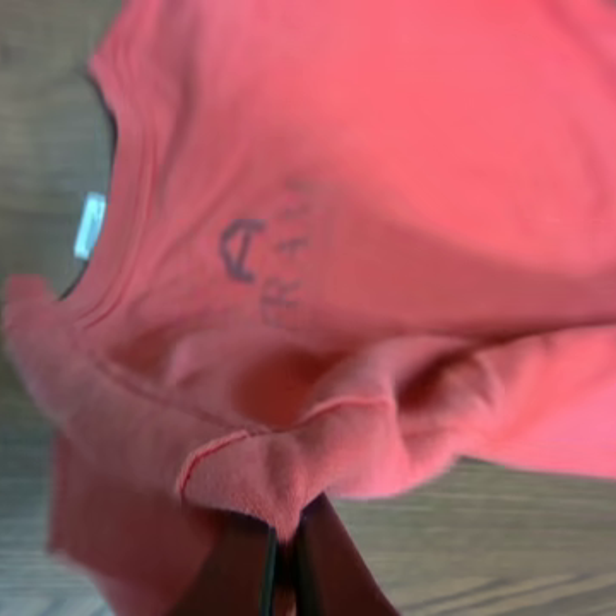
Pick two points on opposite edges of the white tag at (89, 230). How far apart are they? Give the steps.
Real size ≈ 3.6 cm
Edge pixels: (82, 259), (99, 193)
Apparent size = sqrt((99 - 82)^2 + (259 - 193)^2) = 68 px
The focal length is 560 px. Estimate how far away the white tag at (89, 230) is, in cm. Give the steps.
Depth = focal length * real size / apparent size = 560 * 3.6 / 68 = 29.6 cm
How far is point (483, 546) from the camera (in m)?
0.379
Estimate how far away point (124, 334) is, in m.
0.283
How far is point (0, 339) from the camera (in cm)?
28.2
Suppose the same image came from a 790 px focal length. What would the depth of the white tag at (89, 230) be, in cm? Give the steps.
Depth = focal length * real size / apparent size = 790 * 3.6 / 68 = 41.8 cm
